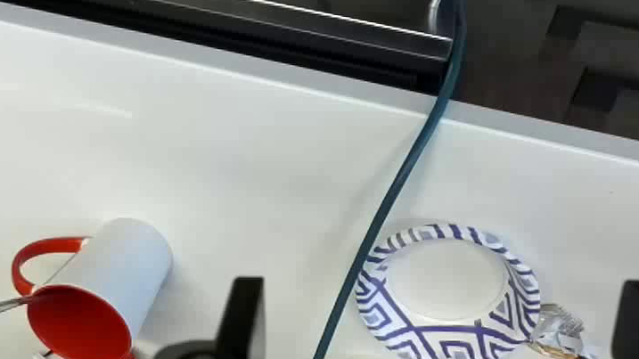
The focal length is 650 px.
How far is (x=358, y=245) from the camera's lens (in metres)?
0.568

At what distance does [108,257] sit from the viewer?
0.563m

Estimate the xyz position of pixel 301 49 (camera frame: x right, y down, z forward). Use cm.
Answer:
(-1.5, -10.6, 54.9)

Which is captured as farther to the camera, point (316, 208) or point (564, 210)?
point (316, 208)

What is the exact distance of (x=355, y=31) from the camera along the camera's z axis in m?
0.538

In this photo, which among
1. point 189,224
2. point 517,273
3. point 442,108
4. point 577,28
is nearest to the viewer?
point 442,108

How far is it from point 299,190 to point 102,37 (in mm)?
200

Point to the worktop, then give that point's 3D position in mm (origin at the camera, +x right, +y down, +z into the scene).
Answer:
(240,179), at (-68, 0, 561)

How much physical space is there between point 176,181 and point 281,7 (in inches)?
6.80

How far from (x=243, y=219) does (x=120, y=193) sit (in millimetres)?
116

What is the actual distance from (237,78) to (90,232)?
0.754 feet

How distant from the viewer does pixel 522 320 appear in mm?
559

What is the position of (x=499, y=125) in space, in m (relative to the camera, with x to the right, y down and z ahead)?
(0.135, -0.040, 0.497)

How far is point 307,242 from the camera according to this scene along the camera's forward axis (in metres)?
0.579

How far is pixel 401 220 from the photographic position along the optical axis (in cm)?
54.2

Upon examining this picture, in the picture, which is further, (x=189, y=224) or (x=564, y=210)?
(x=189, y=224)

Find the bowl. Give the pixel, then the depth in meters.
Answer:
(444, 280), 0.561 meters

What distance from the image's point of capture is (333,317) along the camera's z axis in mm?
565

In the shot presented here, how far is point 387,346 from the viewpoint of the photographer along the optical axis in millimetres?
588
